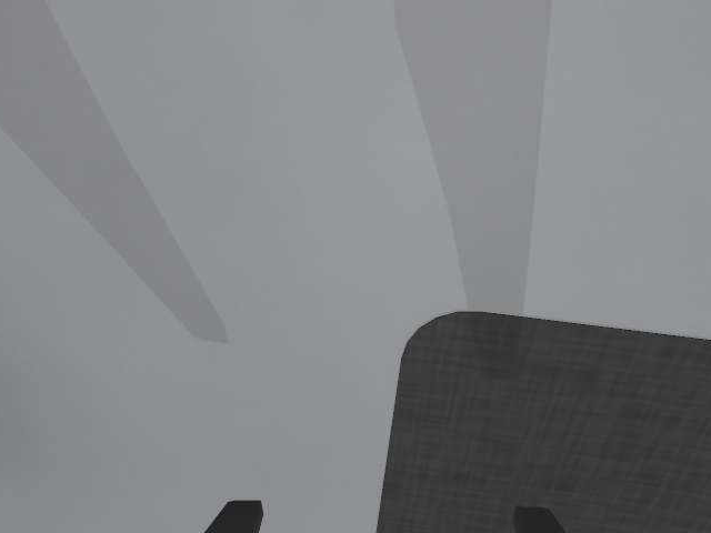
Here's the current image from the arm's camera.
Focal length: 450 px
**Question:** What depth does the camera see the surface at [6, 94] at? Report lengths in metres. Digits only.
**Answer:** 0.083

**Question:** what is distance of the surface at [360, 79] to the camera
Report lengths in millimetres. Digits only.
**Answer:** 73

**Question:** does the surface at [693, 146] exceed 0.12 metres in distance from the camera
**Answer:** No.

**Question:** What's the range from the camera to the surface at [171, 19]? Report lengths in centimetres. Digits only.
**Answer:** 7.3

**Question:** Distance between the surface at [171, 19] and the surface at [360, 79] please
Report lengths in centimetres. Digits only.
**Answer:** 3.1

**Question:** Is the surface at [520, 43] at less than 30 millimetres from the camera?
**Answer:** No.

